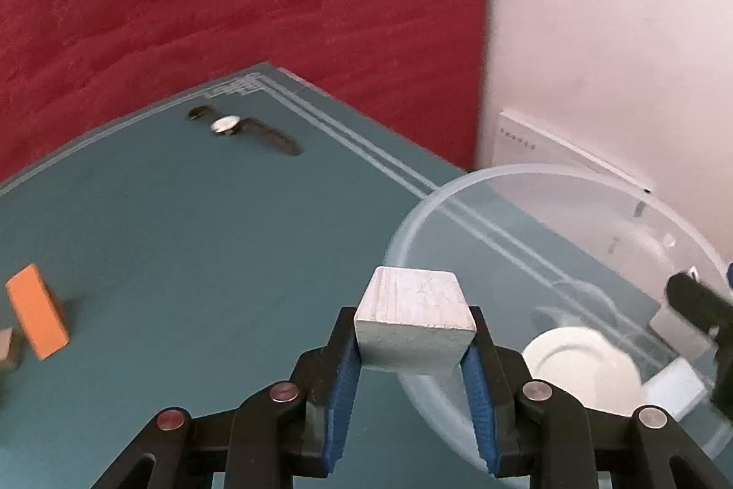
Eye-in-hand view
Prompt: Would the white wooden cube at <413, 317> need a longer hook than the wristwatch to pull it in to the camera?
A) no
B) yes
Response: A

Prompt: If objects in the photo were listed from top to bottom, which of the white wooden cube at <413, 317> or the wristwatch would come earlier?
A) the wristwatch
B) the white wooden cube
Response: A

Prompt: Would choosing the white wooden cube at <413, 317> be an error if the request was for whichever of the white wooden cube at <413, 317> and the wristwatch is further left in the image?
A) no
B) yes
Response: B

Prompt: Sliding a ruler held flat across the picture from its bottom edge upward, which of the white wooden cube at <413, 317> or the wristwatch does the ruler reach first?
A) the white wooden cube
B) the wristwatch
Response: A

Prompt: Is the wristwatch's pixel column index in the image lower than the white wooden cube at <413, 317>'s?
A) yes
B) no
Response: A

